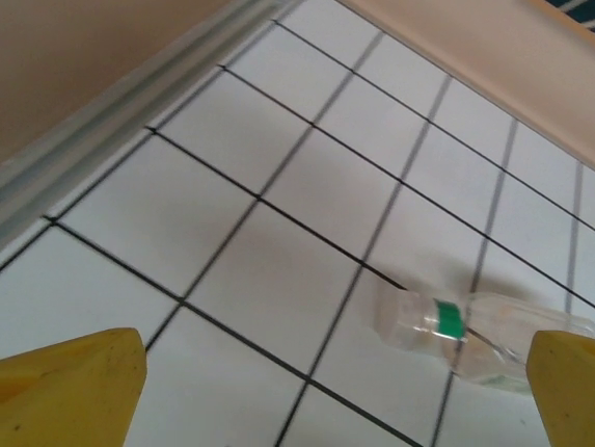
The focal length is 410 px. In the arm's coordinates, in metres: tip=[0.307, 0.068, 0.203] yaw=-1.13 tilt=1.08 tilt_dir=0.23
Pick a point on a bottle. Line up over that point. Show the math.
Bottle: at (483, 338)
Spot straight below the gripper: (217, 421)
Offset right in the picture ≈ 0.187 m
Offset up in the picture ≈ 0.059 m
Picture right, in the arm's axes = (cos(yaw), sin(yaw)) = (cos(-1.13), sin(-1.13)) = (0.427, -0.904)
Picture up, in the arm's axes = (-sin(yaw), cos(yaw)) = (0.904, 0.427)
Move = offset right * picture right + offset up * picture up = 0.187 * (0.427, -0.904) + 0.059 * (0.904, 0.427) = (0.133, -0.144) m
Target = tip + move = (0.307, 0.068) + (0.133, -0.144) = (0.440, -0.076) m
Length of the move = sqrt(0.133^2 + (-0.144)^2) = 0.196 m
Lined up before the move (within 0.02 m)? 0.196 >= 0.02, so no
